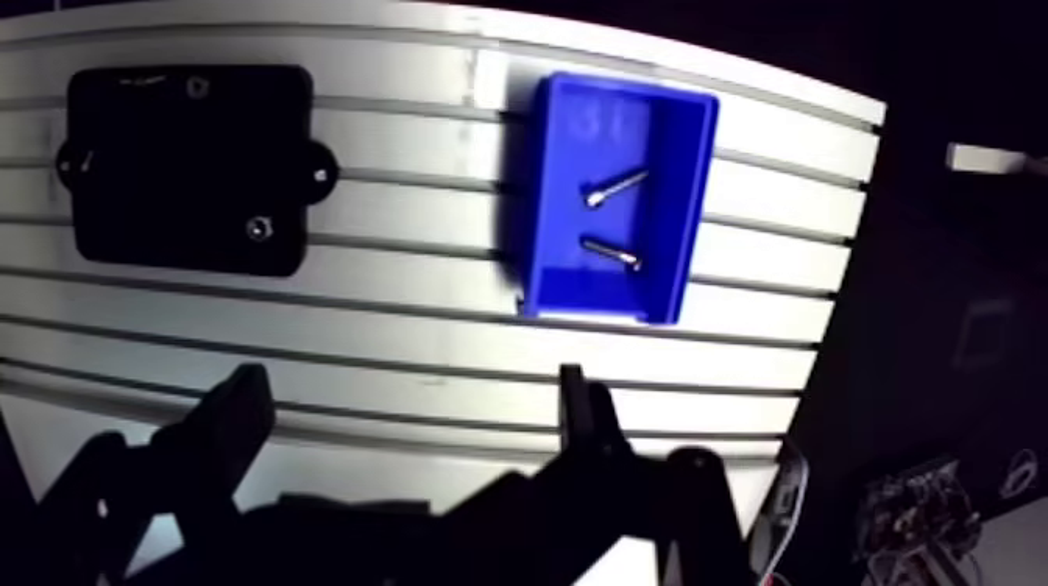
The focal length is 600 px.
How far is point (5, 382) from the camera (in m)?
0.440
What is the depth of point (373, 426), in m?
0.489
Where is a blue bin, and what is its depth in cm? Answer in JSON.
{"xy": [619, 127], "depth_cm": 39.7}
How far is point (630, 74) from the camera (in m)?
0.386
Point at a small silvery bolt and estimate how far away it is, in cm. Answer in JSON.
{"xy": [259, 225], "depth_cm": 39.5}
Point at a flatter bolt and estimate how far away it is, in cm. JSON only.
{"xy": [591, 245], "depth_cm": 42.4}
